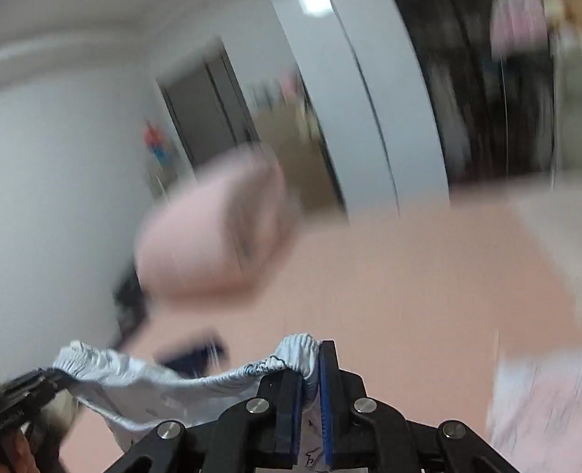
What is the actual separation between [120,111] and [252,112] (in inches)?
49.64

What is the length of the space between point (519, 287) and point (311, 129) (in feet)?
5.516

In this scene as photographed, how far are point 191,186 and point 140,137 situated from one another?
5.716 feet

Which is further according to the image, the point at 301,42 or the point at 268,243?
the point at 301,42

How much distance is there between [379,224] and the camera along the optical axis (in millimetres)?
1105

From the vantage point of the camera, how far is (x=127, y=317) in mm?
1975

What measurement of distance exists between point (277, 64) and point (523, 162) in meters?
2.011

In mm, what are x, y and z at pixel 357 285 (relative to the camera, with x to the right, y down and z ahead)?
(191, 141, 811)

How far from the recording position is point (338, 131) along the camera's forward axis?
189.8cm

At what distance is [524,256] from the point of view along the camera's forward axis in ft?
2.008

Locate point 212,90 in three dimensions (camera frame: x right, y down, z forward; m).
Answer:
(-0.743, -1.375, 2.388)

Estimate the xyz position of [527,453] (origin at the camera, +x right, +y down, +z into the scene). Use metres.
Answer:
(0.273, 0.242, 0.172)

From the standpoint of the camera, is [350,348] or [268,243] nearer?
[350,348]

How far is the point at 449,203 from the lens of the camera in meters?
1.052

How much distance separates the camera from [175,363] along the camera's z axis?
753mm

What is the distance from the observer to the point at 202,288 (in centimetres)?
106.7

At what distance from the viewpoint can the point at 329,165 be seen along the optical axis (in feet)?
6.817

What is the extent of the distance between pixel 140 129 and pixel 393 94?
7.180 feet

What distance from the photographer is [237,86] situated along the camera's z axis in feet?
7.529

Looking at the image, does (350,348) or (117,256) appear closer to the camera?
(350,348)

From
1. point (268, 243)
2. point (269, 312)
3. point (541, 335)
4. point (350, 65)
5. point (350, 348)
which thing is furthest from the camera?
point (350, 65)

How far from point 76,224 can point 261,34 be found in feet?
6.830

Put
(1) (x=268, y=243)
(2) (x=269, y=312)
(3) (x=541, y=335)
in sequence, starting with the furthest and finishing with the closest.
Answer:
(1) (x=268, y=243) → (2) (x=269, y=312) → (3) (x=541, y=335)
